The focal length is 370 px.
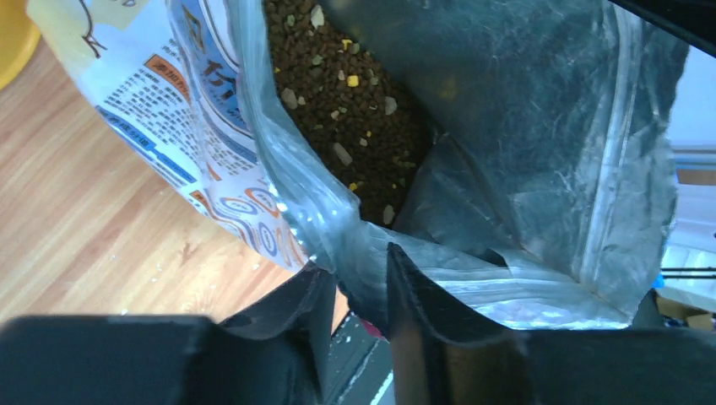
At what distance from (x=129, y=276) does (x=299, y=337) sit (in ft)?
1.10

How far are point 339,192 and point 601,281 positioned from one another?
136 millimetres

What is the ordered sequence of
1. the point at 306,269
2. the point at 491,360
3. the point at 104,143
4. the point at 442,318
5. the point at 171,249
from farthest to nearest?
the point at 171,249, the point at 104,143, the point at 306,269, the point at 442,318, the point at 491,360

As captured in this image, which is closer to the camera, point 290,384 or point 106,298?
point 290,384

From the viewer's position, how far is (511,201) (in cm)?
20.7

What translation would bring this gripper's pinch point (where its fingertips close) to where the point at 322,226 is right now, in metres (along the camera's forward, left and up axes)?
(-0.030, 0.012, 0.011)

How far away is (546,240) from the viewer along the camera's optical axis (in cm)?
19.0

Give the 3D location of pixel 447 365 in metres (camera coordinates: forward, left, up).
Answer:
(0.048, -0.011, -0.021)

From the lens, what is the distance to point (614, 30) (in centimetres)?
15.1

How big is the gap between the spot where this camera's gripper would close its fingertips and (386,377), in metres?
0.43

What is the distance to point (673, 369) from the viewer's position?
32mm

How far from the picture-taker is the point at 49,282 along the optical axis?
299 millimetres

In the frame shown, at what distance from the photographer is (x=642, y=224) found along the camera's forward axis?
0.538 feet

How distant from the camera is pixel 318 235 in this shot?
119 mm

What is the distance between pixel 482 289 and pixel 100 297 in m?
0.33

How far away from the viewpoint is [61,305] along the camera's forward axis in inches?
12.01

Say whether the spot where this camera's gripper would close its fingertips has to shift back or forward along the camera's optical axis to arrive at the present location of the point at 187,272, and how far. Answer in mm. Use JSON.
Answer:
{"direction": "forward", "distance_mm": 207}

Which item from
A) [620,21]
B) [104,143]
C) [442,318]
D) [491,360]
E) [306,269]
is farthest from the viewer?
[104,143]

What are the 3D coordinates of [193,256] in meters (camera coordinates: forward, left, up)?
(0.357, 0.168, -0.050)

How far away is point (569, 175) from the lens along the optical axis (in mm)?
183

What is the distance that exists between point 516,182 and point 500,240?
3.4 centimetres

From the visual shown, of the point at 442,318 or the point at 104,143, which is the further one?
the point at 104,143

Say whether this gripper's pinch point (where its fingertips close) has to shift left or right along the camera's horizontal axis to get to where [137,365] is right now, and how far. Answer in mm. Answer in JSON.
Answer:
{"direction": "left", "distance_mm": 18}

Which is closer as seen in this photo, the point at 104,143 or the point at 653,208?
the point at 653,208

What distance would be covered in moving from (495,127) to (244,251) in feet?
0.92

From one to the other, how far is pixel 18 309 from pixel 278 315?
13.48 inches

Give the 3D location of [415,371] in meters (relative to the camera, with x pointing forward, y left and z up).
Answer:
(0.071, -0.010, -0.032)
